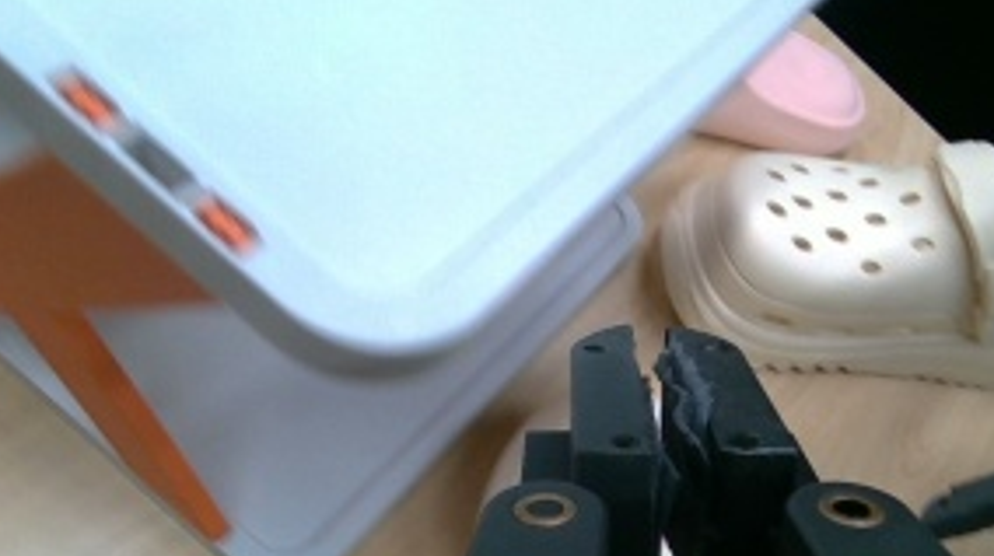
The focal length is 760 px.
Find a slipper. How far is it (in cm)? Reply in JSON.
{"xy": [855, 267], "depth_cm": 33.5}
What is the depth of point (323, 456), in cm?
26.5
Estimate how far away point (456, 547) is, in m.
0.278
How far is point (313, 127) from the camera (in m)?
0.122
